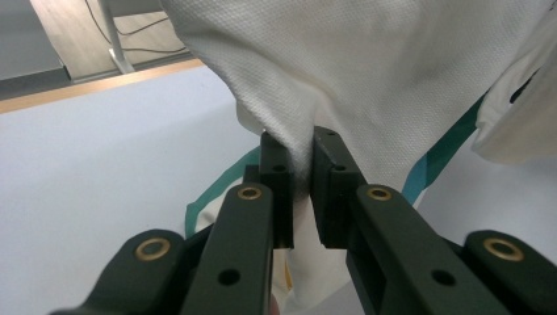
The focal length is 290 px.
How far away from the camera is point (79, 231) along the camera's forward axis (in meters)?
0.241

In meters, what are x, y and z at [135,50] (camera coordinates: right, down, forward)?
(-0.907, -0.683, 1.802)

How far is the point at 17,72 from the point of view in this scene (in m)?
1.322

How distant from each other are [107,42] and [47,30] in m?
0.389

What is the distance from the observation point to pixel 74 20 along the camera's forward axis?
1950 mm

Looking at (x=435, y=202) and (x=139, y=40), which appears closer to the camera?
(x=435, y=202)

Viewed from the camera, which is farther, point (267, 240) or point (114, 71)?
point (114, 71)

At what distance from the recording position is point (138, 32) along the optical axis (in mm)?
1977

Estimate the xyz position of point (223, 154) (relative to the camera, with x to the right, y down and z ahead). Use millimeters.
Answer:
(-62, -4, 327)

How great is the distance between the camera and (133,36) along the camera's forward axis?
192.7 cm

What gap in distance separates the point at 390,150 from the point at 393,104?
2.3cm

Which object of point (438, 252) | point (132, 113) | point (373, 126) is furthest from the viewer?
point (132, 113)

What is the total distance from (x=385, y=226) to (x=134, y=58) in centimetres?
200.0

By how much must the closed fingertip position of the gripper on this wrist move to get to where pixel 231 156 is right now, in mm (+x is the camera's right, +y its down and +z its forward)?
(-58, 4, 217)

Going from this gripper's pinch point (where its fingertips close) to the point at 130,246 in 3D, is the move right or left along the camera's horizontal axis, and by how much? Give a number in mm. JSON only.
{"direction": "left", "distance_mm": 36}

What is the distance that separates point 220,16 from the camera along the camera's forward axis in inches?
3.26

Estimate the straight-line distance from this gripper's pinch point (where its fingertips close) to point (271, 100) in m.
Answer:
0.020

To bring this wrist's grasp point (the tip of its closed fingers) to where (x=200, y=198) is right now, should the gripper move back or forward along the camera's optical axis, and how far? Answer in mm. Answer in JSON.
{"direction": "forward", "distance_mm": 139}

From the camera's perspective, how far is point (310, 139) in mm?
109

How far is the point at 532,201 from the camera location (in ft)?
1.104

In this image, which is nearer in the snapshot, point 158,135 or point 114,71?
point 158,135

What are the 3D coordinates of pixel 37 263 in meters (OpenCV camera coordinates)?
(-0.187, 0.082, 0.219)

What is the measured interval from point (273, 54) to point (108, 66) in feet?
6.134

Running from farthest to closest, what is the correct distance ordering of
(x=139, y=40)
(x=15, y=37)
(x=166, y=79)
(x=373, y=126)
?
(x=139, y=40), (x=15, y=37), (x=166, y=79), (x=373, y=126)

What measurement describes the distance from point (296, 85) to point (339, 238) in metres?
0.055

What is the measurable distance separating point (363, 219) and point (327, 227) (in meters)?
0.021

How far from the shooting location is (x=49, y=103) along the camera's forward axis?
372mm
